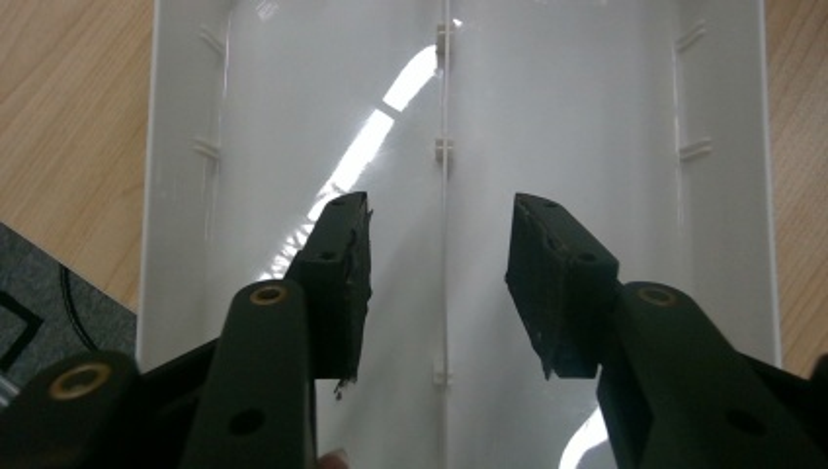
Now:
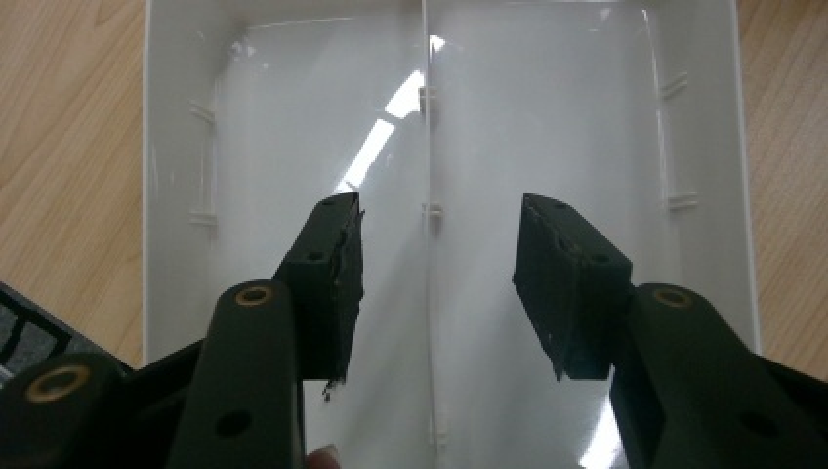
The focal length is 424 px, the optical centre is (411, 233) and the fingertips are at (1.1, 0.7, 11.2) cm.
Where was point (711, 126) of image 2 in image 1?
[728, 73]
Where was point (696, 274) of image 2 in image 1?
[707, 225]
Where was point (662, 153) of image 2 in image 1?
[676, 104]
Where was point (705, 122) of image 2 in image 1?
[722, 70]
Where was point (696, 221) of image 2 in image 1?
[709, 169]
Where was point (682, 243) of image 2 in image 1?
[694, 194]
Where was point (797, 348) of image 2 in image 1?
[801, 302]
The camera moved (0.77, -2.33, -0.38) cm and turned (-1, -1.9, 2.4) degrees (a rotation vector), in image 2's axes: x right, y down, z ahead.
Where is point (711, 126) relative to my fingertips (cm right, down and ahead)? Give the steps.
Match in image 1: (728, 73)
Lens distortion: small
Without the rotation = (728, 73) rotated by (1, 1.9, -2.4) degrees = (745, 46)
Disparity in y = 46 - 126 = -80 px
Pixels from centre = 46 - 233 = -187 px
Depth = (focal length * move down - pixels from centre * move ahead) / disparity = (424 * (-2.33) - (-187) * (-0.38)) / (-80) = (-987.92 - 71.06) / (-80) = -1058.98 / (-80) = 13.2 cm
Right of the camera = (x - centre x) * depth / focal length = (711 - 411) * 13.2 / 424 = 9.3 cm
Down from the camera = (y - centre y) * depth / focal length = (126 - 233) * 13.2 / 424 = -3.3 cm
Offset = (right, down, depth) - fingertips = (9.3, -3.3, 13.2) - (1.1, 0.7, 11.2) = (8.2, -4.0, 2.0) cm
Between the fingers? no
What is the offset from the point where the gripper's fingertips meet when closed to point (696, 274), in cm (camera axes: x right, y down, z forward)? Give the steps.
Match in image 1: (707, 225)
Lens distortion: small
Without the rotation = (707, 225) rotated by (1, 1.9, -2.4) degrees = (728, 204)
Disparity in y = 204 - 274 = -70 px
Pixels from centre = 204 - 233 = -29 px
Depth = (focal length * move down - pixels from centre * move ahead) / disparity = (424 * (-2.33) - (-29) * (-0.38)) / (-70) = (-987.92 - 11.02) / (-70) = -998.94 / (-70) = 14.3 cm
Right of the camera = (x - centre x) * depth / focal length = (696 - 411) * 14.3 / 424 = 9.6 cm
Down from the camera = (y - centre y) * depth / focal length = (274 - 233) * 14.3 / 424 = 1.4 cm
Offset = (right, down, depth) - fingertips = (9.6, 1.4, 14.3) - (1.1, 0.7, 11.2) = (8.5, 0.7, 3.1) cm
Between the fingers? no
